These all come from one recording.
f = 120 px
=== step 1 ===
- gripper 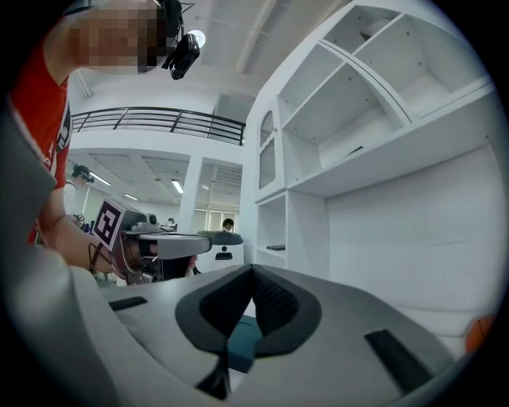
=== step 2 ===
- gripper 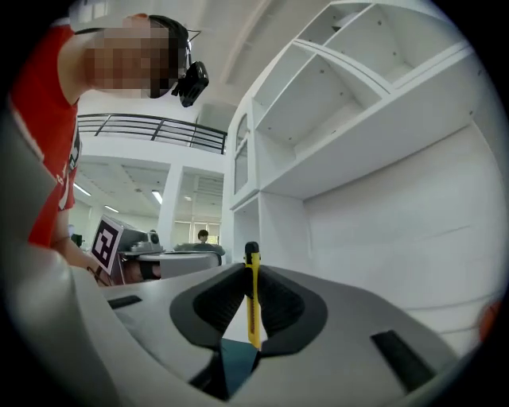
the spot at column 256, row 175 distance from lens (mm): 417
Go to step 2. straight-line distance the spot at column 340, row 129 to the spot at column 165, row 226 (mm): 1941
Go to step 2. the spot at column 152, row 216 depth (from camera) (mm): 4614
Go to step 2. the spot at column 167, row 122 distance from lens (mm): 1973
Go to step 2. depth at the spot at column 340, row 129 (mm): 169
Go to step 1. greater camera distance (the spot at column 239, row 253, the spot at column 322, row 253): spot at column 239, row 253
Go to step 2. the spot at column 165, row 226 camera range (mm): 1434
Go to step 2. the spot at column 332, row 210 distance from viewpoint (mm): 393
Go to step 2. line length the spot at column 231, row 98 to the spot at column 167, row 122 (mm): 1761
